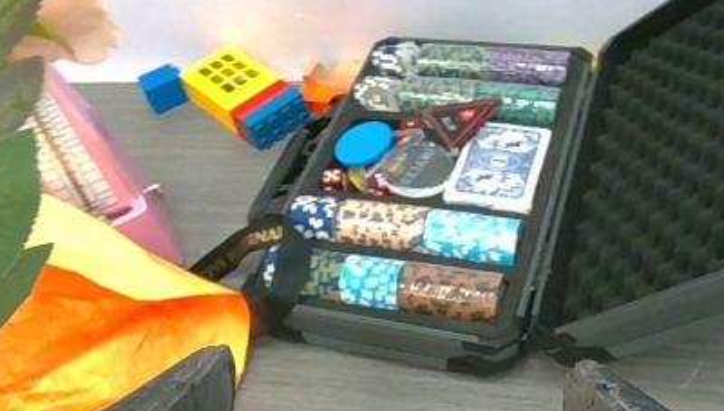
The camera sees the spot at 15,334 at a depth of 0.658 meters.
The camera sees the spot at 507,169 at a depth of 0.611 meters.
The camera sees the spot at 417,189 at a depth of 0.611 meters.
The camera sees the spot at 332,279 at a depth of 0.557 meters.
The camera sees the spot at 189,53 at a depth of 0.883 meters.
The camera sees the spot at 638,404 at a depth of 0.111 meters.
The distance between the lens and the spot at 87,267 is 0.541 meters.
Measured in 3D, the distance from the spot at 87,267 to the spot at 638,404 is 0.486 meters.
